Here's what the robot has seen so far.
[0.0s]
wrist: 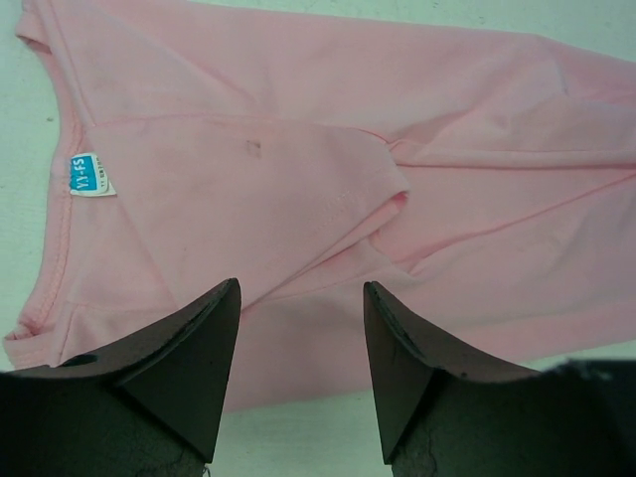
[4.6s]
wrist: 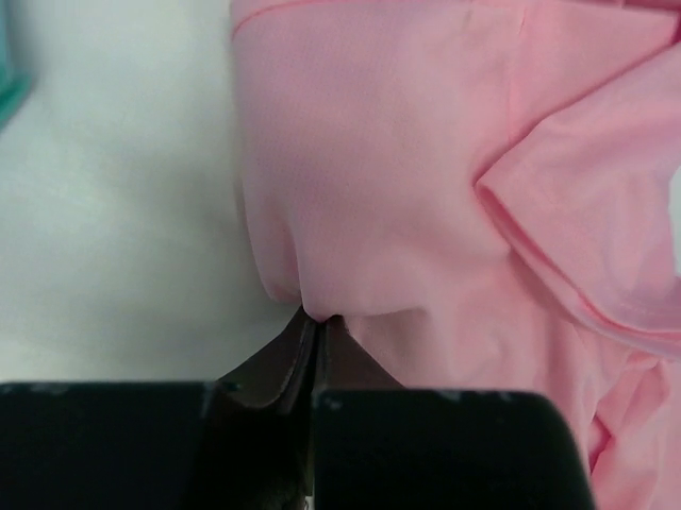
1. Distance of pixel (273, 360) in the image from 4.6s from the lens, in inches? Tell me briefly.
Pixel (273, 360) in the image from 4.6s sits about 3.5 inches away.
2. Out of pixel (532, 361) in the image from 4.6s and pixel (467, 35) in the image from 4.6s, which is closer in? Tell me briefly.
Pretty sure it's pixel (467, 35) in the image from 4.6s.
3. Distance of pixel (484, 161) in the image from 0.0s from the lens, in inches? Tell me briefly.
Its depth is about 11.1 inches.
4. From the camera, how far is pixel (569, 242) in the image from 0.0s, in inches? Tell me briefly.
Roughly 11.3 inches.
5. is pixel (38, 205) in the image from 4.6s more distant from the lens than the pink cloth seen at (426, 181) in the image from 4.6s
no
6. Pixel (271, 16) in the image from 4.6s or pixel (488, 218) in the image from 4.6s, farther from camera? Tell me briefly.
That would be pixel (488, 218) in the image from 4.6s.
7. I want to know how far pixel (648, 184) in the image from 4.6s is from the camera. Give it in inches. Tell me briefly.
7.8 inches.
